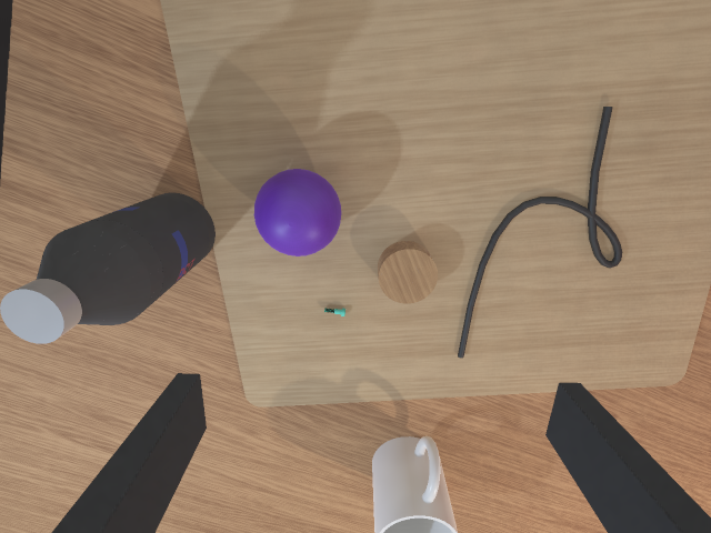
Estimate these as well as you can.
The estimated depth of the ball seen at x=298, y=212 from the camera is 26 cm.
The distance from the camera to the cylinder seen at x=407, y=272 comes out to 32 cm.
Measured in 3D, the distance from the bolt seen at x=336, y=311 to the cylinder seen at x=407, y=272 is 8 cm.
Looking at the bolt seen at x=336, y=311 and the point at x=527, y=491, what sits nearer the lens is the bolt seen at x=336, y=311.
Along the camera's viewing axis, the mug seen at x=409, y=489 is 36 cm out.
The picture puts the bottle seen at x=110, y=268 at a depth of 21 cm.
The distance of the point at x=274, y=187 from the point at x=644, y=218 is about 31 cm.
